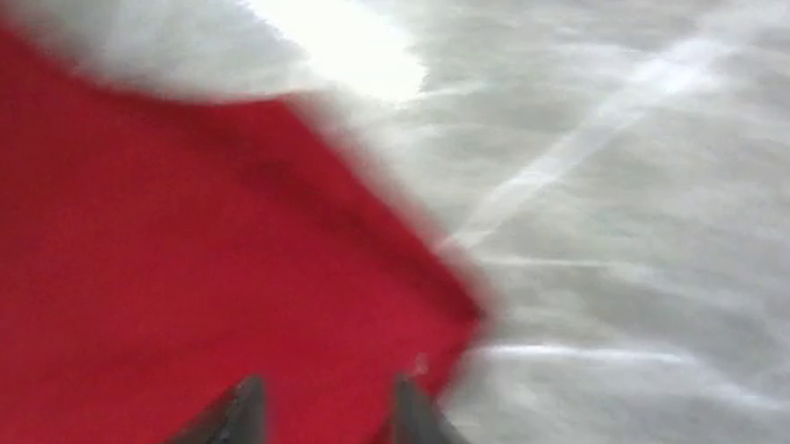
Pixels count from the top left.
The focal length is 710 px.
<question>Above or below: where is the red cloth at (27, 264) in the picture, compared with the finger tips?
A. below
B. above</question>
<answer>B.</answer>
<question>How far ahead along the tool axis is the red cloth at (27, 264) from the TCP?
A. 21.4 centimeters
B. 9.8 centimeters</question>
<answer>B.</answer>
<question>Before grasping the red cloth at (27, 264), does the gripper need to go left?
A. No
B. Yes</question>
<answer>B.</answer>
